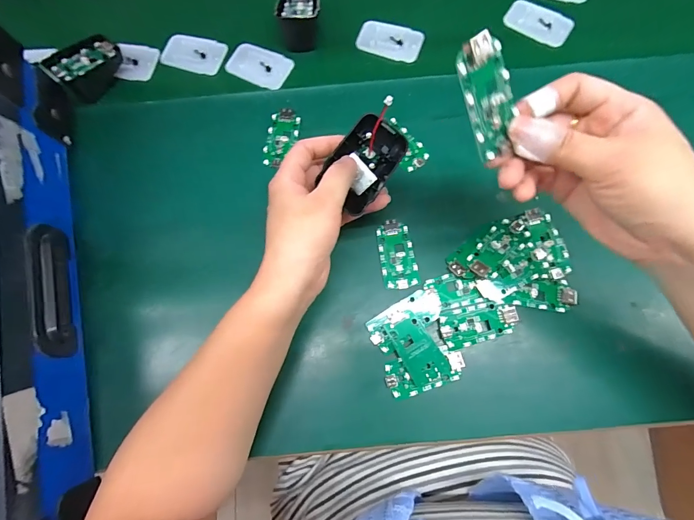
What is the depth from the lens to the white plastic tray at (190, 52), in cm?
39.8
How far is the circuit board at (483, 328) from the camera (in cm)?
29.8
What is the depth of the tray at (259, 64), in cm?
38.9
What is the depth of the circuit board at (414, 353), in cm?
29.2
